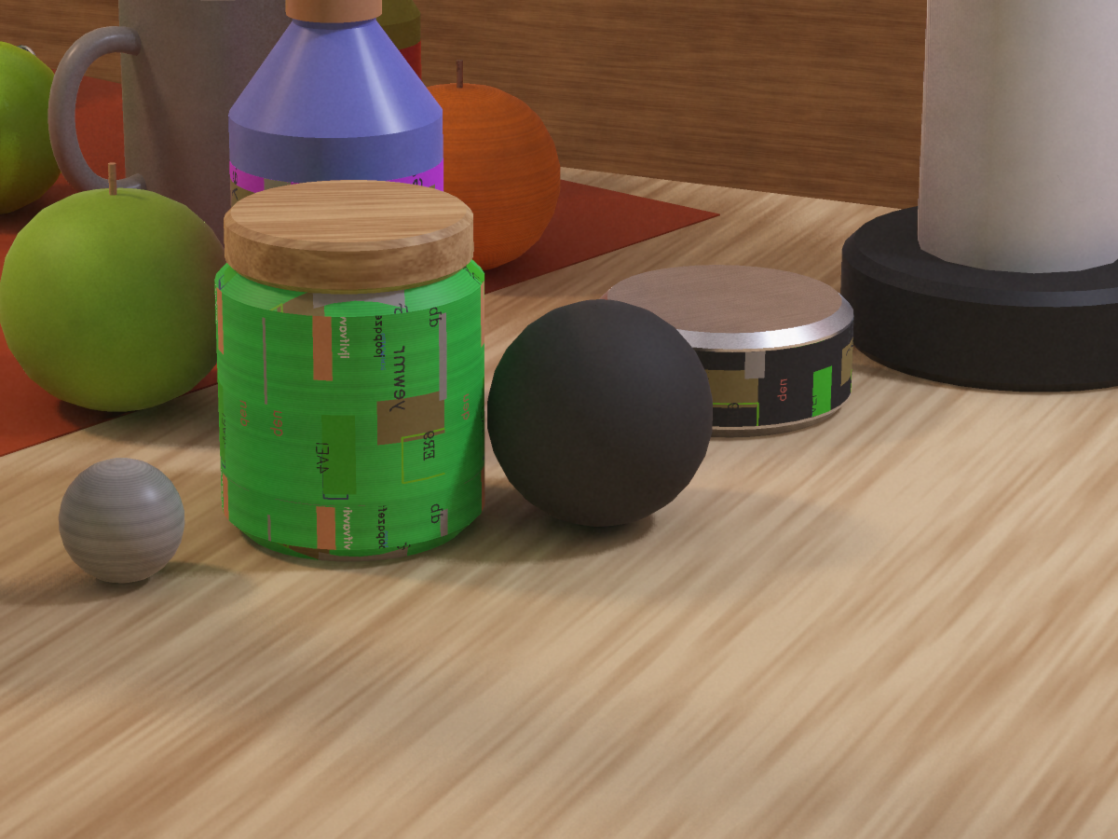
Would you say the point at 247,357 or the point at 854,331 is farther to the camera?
the point at 854,331

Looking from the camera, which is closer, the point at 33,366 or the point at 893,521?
the point at 893,521

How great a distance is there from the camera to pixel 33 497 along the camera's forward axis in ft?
3.137

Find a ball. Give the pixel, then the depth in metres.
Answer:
(121,520), 0.871 metres

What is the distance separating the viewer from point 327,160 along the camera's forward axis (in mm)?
964

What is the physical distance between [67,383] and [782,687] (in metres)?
0.291

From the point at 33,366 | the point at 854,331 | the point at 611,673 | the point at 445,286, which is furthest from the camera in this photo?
the point at 854,331

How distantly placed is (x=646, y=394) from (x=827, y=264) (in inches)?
12.31

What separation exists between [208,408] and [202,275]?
0.171ft

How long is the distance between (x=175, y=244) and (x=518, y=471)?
6.18 inches

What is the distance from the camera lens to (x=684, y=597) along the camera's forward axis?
2.900 feet

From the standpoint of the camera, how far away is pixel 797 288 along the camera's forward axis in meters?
1.046

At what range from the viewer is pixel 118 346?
993 mm

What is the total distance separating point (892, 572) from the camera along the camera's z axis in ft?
2.959

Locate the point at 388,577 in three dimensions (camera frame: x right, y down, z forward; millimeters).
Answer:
(-48, 45, 897)

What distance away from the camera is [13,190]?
1231mm

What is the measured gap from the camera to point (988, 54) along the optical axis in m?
1.046

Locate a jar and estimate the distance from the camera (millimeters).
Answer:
(350, 369), 883 millimeters

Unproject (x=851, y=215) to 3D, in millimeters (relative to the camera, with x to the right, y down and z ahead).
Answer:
(117, -81, 1264)
